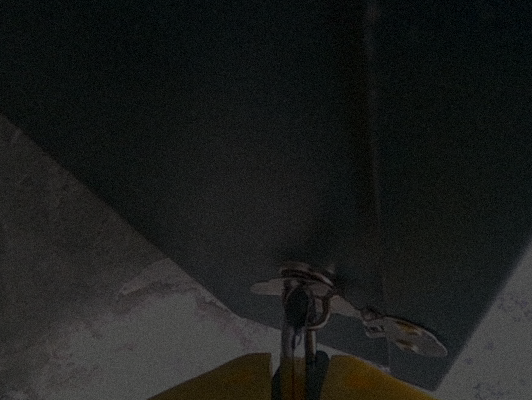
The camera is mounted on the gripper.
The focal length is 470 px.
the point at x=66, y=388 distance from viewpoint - 10.5 cm
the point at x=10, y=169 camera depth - 7.8 cm
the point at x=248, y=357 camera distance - 8.9 cm
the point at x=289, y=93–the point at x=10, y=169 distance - 4.9 cm
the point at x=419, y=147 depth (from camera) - 6.1 cm
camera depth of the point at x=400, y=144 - 6.2 cm
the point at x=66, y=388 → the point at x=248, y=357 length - 4.5 cm
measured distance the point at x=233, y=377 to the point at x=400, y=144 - 4.7 cm
